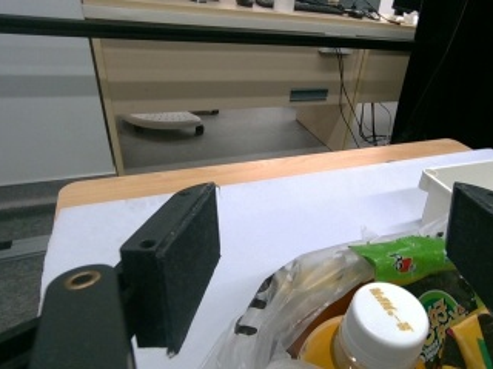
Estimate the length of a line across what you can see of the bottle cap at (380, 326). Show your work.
Actual span ~ 2.9 cm
Edge pixels: (345, 313), (423, 342)
Span in pixels = sqrt((423 - 345)**2 + (342 - 313)**2) = 83 px
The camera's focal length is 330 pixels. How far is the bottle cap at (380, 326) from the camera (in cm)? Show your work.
Distance from the camera = focal length * actual span / span in pixels = 330 * 2.9 / 83 = 11.5 cm
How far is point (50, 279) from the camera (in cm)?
30.5
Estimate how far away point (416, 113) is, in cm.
157.6
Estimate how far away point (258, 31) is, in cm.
115.6
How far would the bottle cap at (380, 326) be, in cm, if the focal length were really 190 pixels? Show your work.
Distance from the camera = focal length * actual span / span in pixels = 190 * 2.9 / 83 = 6.6 cm
